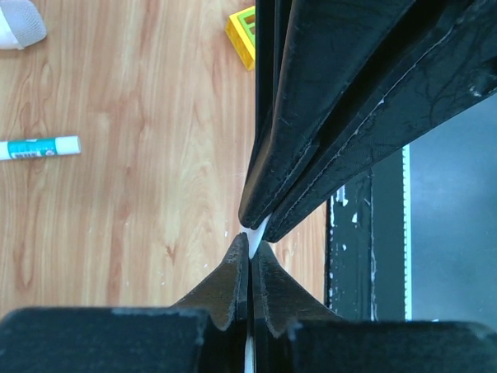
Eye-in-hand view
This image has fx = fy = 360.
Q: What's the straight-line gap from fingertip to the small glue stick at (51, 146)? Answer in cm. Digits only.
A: 33.5
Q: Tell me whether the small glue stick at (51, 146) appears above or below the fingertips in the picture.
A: above
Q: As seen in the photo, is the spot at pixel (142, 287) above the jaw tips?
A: no
